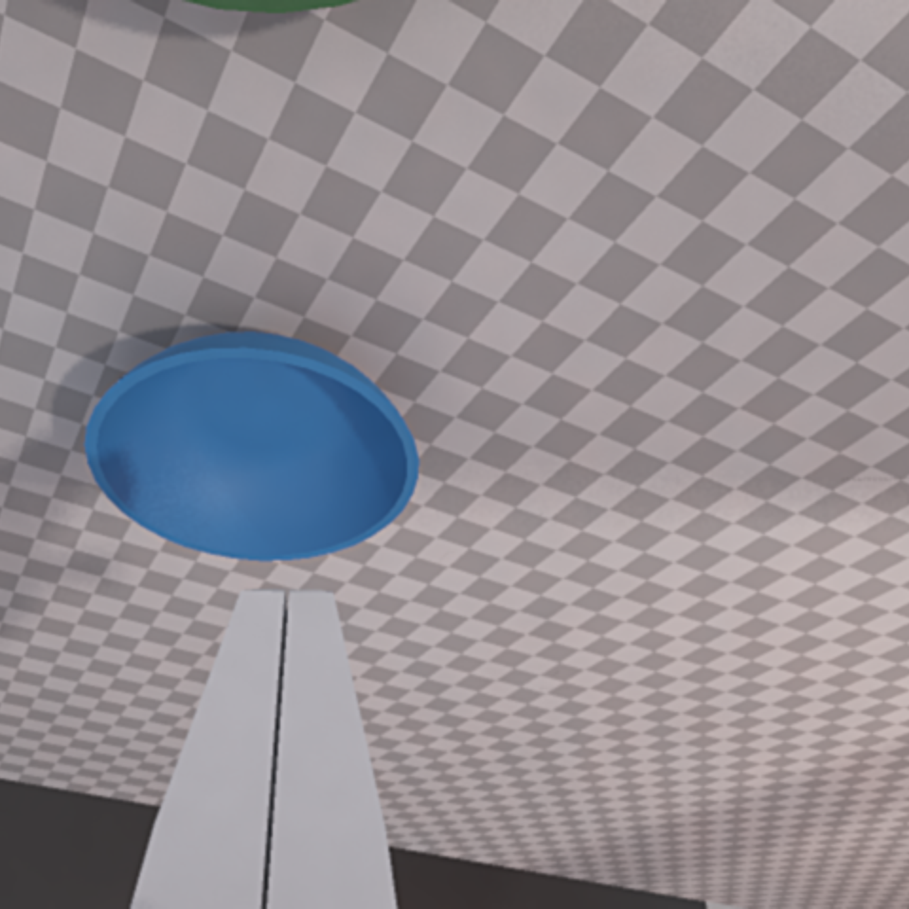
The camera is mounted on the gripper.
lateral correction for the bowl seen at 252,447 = left
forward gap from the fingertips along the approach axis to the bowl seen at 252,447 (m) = 0.090
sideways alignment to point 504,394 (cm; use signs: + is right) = +5.1
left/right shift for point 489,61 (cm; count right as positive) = +3.5
